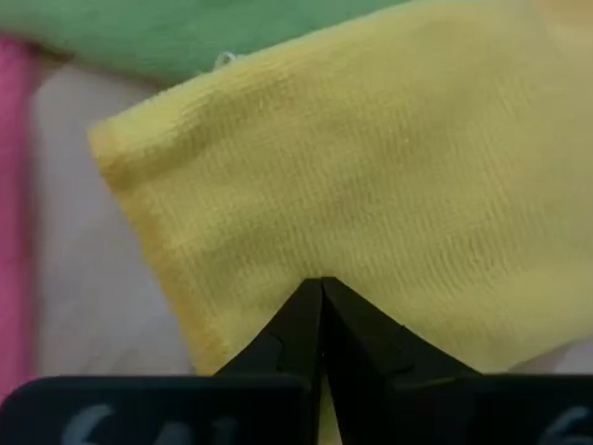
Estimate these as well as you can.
Judge whether the surface at (405, 176) lies more than 30 centimetres away from the camera. Answer yes or no. no
i need the depth for the surface at (73, 343)
(in centimeters) 10.1 centimetres
the depth at the surface at (190, 71) in centimeters? 11.6 centimetres
What's the range from the camera to the surface at (147, 119) in centimeters? 9.5 centimetres
What's the z-distance of the surface at (437, 58) from the camera in centimeters? 11.0 centimetres
I need the actual distance from the surface at (147, 119) to the surface at (437, 58), not the on-screen one. (in centimeters) 7.8 centimetres
